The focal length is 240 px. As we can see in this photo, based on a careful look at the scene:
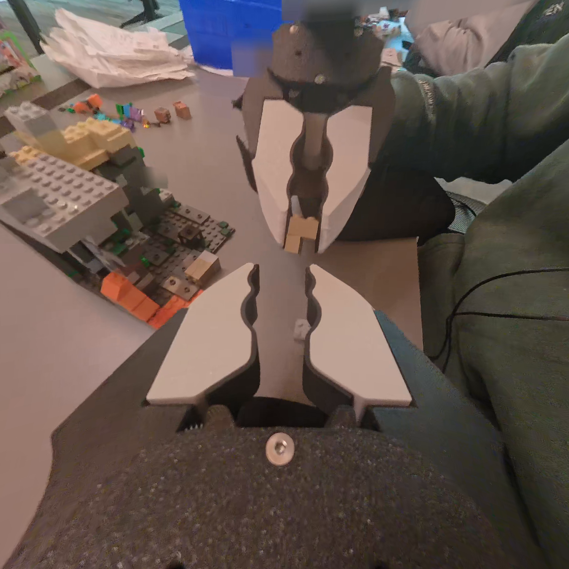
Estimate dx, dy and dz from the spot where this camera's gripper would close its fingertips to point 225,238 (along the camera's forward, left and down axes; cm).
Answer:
(11.1, 6.1, -4.0)

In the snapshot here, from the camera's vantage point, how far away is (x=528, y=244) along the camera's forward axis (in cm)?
17.1

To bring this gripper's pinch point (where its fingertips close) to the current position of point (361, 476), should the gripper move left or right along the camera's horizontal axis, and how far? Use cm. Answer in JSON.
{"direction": "right", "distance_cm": 1.6}

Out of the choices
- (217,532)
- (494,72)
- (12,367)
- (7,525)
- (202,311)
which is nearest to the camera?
(217,532)

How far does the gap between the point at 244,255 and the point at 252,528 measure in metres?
0.22

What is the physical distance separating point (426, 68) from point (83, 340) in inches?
42.59

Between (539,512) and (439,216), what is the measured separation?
25.0cm

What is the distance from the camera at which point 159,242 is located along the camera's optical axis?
0.24 m

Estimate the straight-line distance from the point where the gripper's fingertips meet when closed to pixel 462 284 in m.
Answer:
0.15

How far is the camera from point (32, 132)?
0.482 ft

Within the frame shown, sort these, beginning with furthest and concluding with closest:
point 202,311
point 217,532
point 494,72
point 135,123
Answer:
point 135,123
point 494,72
point 202,311
point 217,532

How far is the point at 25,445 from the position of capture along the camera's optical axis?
0.498ft

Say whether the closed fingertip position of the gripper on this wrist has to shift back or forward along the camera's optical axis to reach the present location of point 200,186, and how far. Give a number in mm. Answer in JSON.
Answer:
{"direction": "forward", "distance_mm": 156}

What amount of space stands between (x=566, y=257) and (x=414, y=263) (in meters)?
0.11

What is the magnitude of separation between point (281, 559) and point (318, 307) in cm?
6.8

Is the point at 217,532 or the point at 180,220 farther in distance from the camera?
the point at 180,220

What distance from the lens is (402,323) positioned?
21.4cm

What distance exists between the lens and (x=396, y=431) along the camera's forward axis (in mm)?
56

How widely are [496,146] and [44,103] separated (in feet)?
2.16

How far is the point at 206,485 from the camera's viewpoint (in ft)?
0.14

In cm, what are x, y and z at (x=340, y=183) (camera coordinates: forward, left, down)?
(13.7, -3.2, -5.8)

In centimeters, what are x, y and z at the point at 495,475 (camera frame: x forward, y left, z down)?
(4.9, -4.3, 3.9)

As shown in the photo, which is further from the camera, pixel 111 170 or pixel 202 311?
pixel 111 170

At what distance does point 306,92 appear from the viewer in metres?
0.15

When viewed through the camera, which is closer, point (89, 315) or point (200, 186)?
point (89, 315)

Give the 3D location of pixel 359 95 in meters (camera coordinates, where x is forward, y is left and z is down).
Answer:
(0.148, -0.046, -0.117)

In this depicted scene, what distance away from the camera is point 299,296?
224 mm
